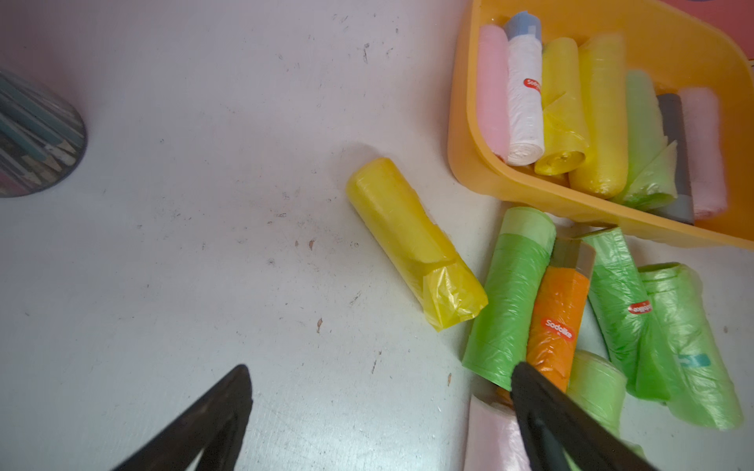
With x increasing to the right across the image, is the x-coordinate of the orange roll near (559,322) greater than that of the yellow roll near (416,245)?
yes

Would shifting the yellow roll near (416,245) a little to the right in the picture bring it closer to the orange roll near (559,322) there?
yes

